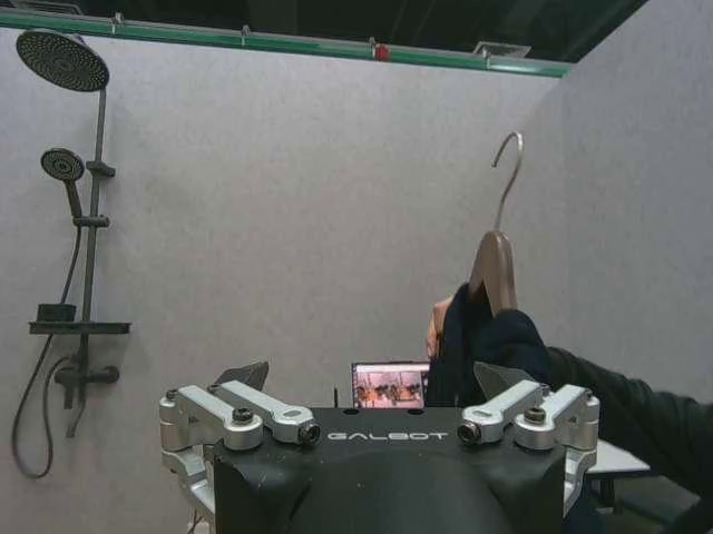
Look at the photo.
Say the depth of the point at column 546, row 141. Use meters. 1.82
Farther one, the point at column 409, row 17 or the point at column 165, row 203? point at column 409, row 17
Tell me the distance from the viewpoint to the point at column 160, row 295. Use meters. 1.55
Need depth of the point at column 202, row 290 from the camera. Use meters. 1.57
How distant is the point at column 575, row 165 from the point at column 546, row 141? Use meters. 0.16
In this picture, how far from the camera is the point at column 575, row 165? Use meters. 1.75
